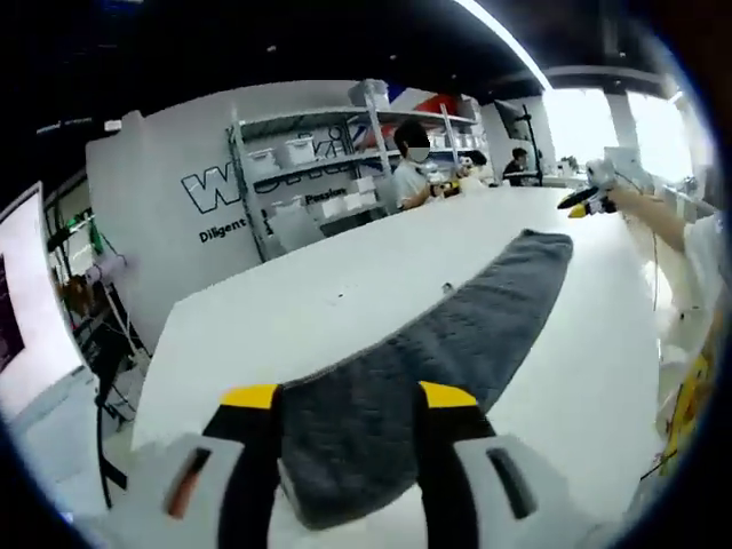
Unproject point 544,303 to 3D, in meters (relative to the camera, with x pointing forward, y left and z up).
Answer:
(0.283, -0.285, -0.043)

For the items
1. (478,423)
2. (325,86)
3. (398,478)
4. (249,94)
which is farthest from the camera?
(325,86)

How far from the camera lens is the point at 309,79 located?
7.741 feet

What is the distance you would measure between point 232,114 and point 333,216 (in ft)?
4.558

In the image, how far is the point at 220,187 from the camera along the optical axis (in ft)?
6.965

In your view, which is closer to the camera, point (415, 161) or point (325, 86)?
point (415, 161)

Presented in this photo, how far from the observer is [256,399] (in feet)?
0.285

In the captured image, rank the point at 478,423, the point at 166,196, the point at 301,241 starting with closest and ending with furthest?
the point at 478,423
the point at 301,241
the point at 166,196

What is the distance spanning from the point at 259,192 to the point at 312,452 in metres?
2.656

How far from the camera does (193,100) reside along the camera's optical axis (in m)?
1.665

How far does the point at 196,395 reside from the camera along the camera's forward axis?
11.25 inches

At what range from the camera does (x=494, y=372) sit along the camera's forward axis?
0.216 m

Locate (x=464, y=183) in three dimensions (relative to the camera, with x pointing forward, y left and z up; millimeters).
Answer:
(1503, -759, 652)

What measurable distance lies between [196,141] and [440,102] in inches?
178.36

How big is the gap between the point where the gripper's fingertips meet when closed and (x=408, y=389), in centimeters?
13.6

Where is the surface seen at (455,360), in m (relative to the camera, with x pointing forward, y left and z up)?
(0.244, -0.110, -0.096)

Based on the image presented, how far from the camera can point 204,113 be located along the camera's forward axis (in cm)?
179.5

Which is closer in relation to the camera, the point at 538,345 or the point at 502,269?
the point at 538,345

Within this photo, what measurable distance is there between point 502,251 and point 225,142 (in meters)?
2.725

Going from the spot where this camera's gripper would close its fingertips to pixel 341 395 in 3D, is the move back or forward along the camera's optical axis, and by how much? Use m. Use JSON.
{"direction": "forward", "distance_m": 0.115}

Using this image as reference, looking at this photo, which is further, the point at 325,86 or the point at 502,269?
the point at 325,86

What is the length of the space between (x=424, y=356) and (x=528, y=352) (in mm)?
135

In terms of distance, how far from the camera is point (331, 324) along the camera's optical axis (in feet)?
1.352

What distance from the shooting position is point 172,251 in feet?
6.279

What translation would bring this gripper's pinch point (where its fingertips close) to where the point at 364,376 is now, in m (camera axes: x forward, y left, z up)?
(0.137, -0.010, -0.066)

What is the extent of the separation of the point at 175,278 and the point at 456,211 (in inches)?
100.59

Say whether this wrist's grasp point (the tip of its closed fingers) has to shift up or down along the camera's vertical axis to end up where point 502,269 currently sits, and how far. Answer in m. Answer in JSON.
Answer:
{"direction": "up", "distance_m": 0.063}
